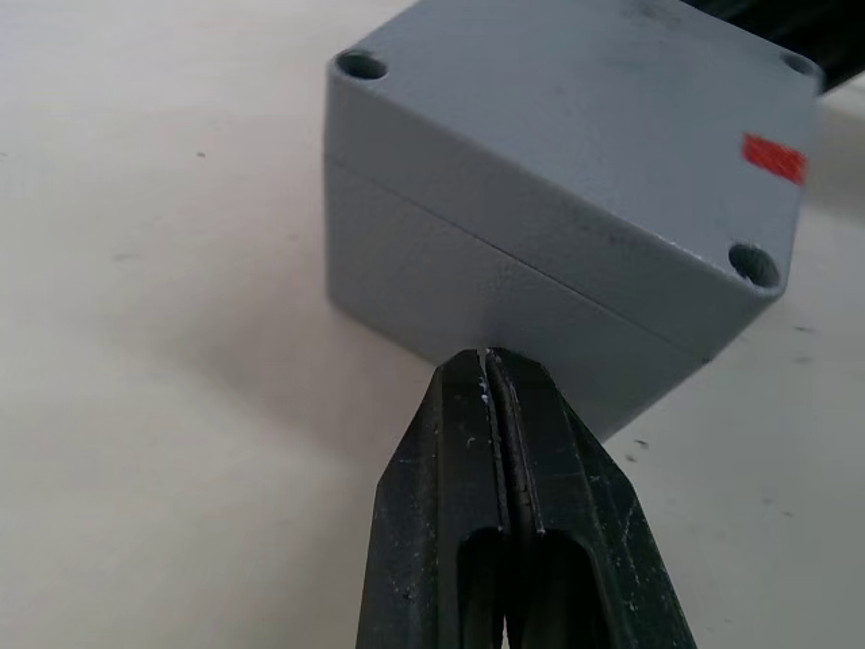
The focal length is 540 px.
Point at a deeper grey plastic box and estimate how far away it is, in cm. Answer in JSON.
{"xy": [542, 185], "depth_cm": 7.0}
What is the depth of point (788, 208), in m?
0.08
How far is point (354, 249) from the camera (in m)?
0.10
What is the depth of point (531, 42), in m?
0.09
